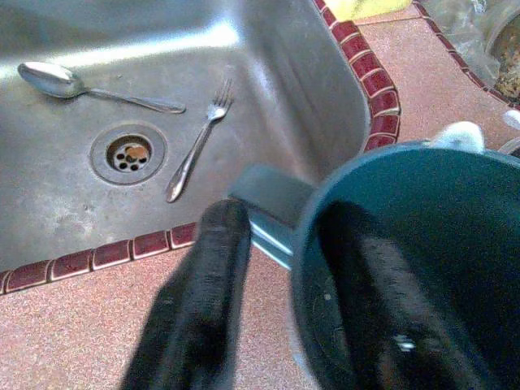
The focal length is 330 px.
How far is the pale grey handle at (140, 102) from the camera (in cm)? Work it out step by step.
Real span ~ 11.3 cm
Opposite edges: (93, 94), (184, 110)
Span in pixels = sqrt((184 - 93)**2 + (110 - 94)**2) = 92 px
Depth = focal length * real span / span in pixels = 330 * 11.3 / 92 = 40.5 cm
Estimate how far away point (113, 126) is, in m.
0.383
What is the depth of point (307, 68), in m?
0.309
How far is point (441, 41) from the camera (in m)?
0.252
